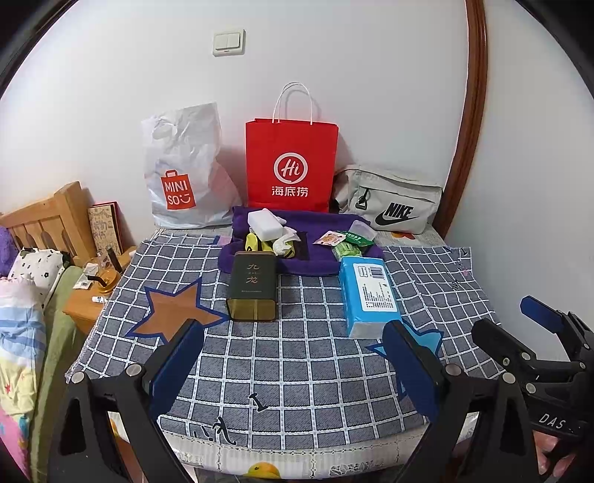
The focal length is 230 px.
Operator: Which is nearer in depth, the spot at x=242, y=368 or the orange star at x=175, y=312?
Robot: The spot at x=242, y=368.
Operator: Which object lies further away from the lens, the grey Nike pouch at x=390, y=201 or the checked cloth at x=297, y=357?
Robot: The grey Nike pouch.
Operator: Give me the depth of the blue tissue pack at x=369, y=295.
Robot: 14.5in.
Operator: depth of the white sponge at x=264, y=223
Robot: 18.9in.
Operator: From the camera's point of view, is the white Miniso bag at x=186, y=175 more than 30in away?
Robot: Nope.
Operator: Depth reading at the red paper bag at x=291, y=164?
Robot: 21.3in.
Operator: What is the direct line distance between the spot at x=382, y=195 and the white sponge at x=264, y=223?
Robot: 13.4in.
